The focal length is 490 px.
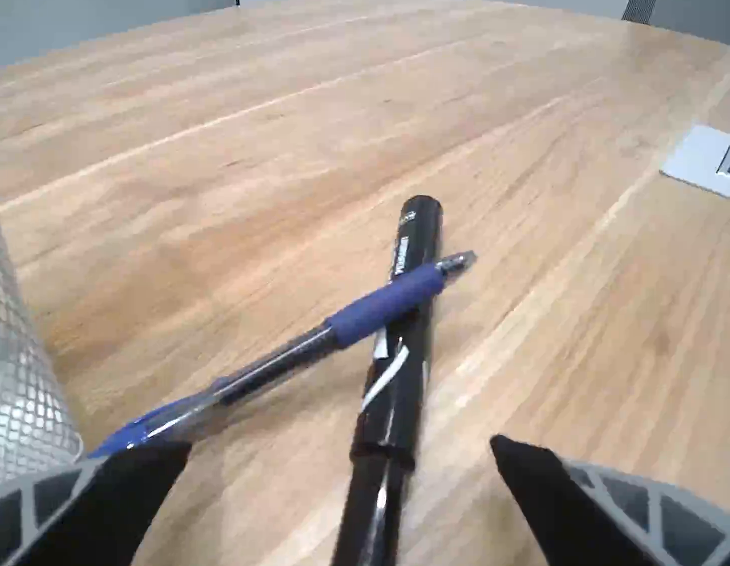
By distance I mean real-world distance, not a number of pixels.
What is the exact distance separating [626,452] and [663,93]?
0.400m

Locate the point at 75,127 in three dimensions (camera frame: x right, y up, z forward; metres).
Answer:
(-0.227, 0.126, 0.363)

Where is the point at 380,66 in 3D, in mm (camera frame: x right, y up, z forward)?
(16, 205, 462)

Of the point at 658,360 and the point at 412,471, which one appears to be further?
the point at 658,360

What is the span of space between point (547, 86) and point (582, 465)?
404 mm

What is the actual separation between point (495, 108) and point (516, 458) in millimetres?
323

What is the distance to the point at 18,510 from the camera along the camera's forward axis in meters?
0.067

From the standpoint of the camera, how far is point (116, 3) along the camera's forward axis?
173.6 centimetres

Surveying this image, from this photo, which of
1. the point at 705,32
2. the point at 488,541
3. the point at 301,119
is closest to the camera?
the point at 488,541

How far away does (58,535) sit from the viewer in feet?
0.213

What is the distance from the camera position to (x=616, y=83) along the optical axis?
43.6 centimetres

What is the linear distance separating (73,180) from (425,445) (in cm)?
26.8

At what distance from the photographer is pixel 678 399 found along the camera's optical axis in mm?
151

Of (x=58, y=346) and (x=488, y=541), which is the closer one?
(x=488, y=541)

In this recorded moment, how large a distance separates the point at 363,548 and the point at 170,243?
0.171 meters

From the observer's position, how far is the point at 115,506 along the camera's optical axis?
0.080 metres

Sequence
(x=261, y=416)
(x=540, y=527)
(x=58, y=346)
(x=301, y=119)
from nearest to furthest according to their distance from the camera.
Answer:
(x=540, y=527), (x=261, y=416), (x=58, y=346), (x=301, y=119)

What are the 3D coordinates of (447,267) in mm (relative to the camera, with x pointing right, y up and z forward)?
(27, 6, 158)

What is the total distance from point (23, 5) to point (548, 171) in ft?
6.505

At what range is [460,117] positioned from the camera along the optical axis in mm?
349

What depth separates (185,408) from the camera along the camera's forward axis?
0.133 metres

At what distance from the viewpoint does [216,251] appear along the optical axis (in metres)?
0.218

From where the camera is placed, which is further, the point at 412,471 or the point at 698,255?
the point at 698,255
